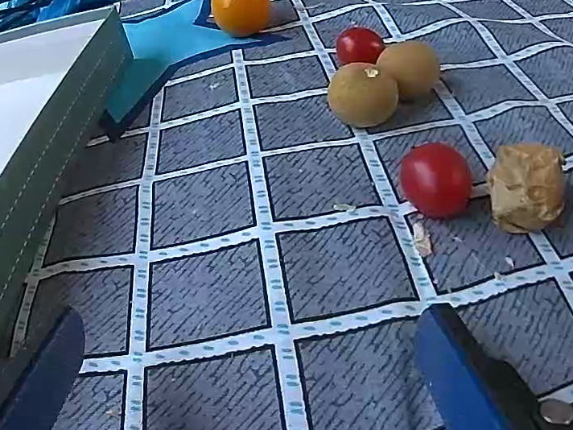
1. I'm curious how wide the tan fruit near [360, 93] is.
A) 5.0 centimeters
B) 1.5 centimeters
C) 9.1 centimeters
D) 2.7 centimeters
D)
2. how far away is the red tomato near [435, 173] from the camera in this shot
A) 5.4 centimeters
B) 8.7 centimeters
C) 14.2 centimeters
C)
3. What's the 3D distance the red tomato near [435, 173] to the cherry tomato near [360, 43]?
A) 3.1 centimeters
B) 5.5 centimeters
C) 9.6 centimeters
D) 1.8 centimeters
C)
